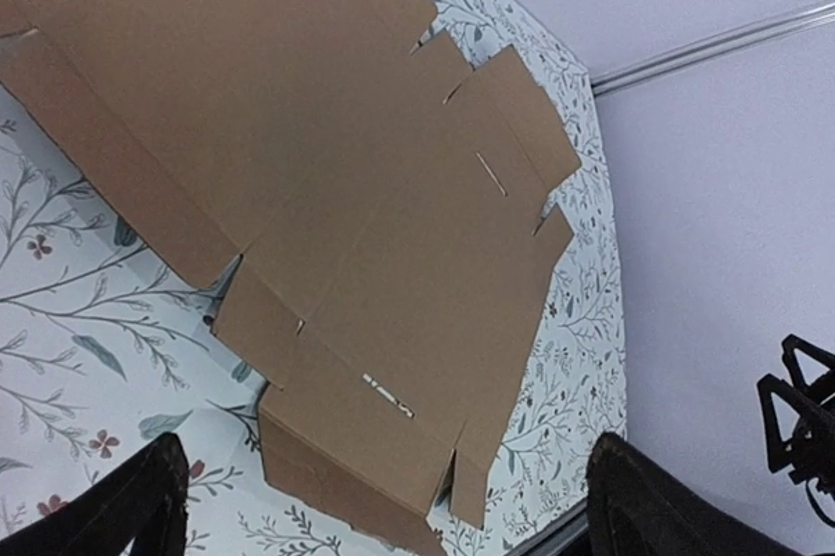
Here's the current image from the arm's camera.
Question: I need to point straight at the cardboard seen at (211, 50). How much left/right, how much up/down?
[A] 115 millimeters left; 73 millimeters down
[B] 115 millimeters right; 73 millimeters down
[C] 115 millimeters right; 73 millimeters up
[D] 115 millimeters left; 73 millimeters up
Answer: D

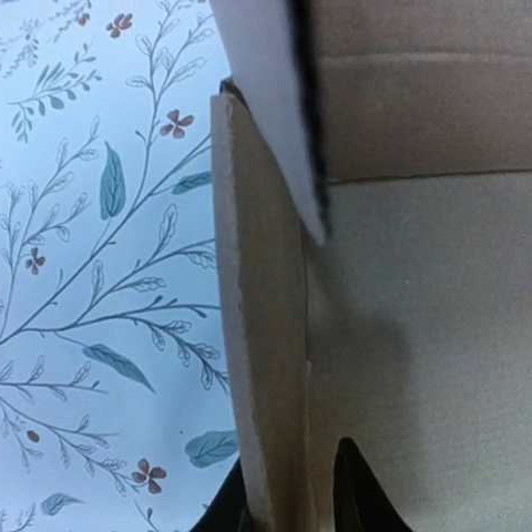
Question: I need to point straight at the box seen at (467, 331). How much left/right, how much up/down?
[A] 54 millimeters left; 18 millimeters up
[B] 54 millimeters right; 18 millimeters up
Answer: B

